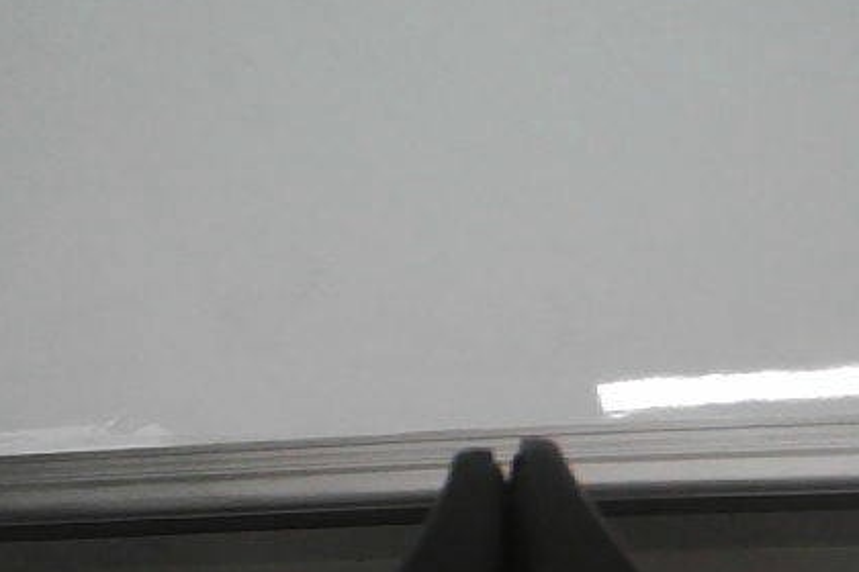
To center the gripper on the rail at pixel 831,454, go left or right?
Right for the rail at pixel 831,454.
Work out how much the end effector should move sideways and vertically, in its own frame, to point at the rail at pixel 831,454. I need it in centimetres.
The gripper should go 9.1 cm to the right and 8.3 cm down.
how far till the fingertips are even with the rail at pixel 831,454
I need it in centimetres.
Approximately 14.3 cm.
